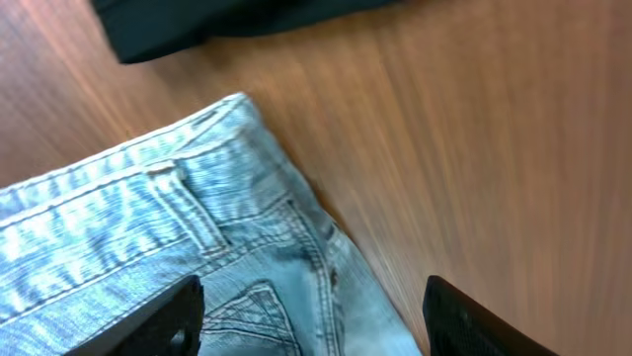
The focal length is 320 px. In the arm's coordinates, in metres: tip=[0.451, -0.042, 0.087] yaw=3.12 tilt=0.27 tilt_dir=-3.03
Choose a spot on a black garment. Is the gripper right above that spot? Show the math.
Black garment: at (154, 28)
Going straight down, the gripper lands at: (281, 205)
Gap right in the picture ≈ -0.039 m
Gap up in the picture ≈ 0.071 m
Picture right, in the arm's axes = (cos(yaw), sin(yaw)) = (cos(3.12), sin(3.12)) = (-1.000, 0.022)
Picture up, in the arm's axes = (-sin(yaw), cos(yaw)) = (-0.022, -1.000)
Move = gap right * picture right + gap up * picture up = -0.039 * (-1.000, 0.022) + 0.071 * (-0.022, -1.000) = (0.037, -0.072) m
New position = tip + move = (0.451, -0.042) + (0.037, -0.072) = (0.488, -0.114) m
Distance to move = sqrt(0.037^2 + (-0.072)^2) = 0.081 m
Lined up (within 0.02 m)? 0.081 >= 0.02, so no
